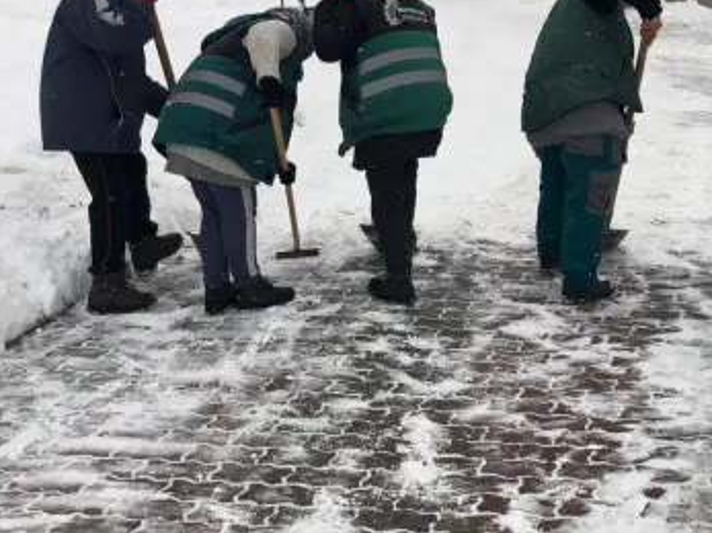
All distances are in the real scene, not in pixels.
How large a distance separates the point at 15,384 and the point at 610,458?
2446 mm

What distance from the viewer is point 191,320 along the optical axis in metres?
5.73

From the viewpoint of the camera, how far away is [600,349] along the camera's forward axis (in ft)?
16.8

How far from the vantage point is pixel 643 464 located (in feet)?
13.0

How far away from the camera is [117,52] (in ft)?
18.2

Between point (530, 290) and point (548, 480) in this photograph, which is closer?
point (548, 480)

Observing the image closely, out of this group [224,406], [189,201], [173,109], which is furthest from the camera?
[189,201]

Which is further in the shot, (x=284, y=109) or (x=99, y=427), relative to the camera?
(x=284, y=109)

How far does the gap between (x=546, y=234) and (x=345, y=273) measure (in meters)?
1.10

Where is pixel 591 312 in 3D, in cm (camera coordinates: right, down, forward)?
(113, 22, 564)

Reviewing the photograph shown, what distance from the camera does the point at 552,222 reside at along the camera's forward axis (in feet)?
20.5

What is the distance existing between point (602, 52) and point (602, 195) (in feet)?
2.24

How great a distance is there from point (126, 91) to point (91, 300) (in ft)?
3.36

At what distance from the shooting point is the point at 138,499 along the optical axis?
3.84m

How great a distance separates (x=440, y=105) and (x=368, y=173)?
1.62 ft

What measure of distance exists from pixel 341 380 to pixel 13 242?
2.08 meters

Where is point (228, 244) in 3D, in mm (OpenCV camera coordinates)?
(-598, -101, 5704)

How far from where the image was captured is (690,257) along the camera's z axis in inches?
257

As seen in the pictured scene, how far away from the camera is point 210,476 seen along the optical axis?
4.00m

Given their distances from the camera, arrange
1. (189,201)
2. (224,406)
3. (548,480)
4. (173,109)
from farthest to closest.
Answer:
(189,201) → (173,109) → (224,406) → (548,480)

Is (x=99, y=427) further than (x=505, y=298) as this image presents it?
No

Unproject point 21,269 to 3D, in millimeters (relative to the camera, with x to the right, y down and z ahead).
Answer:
(-1585, 17, 5830)

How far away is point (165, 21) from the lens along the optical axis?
15.6 m
